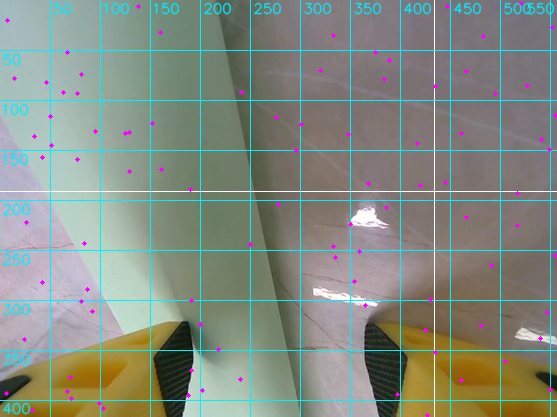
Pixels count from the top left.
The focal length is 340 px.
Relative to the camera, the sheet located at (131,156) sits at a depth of 0.091m.
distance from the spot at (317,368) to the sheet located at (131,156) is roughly 0.086m
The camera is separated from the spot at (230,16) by 0.062m.
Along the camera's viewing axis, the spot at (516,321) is 0.071m out.
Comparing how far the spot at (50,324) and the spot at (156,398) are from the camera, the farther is the spot at (50,324).
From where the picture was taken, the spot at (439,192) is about 0.063m away.
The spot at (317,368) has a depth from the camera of 0.110m.
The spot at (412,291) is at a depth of 0.078m.
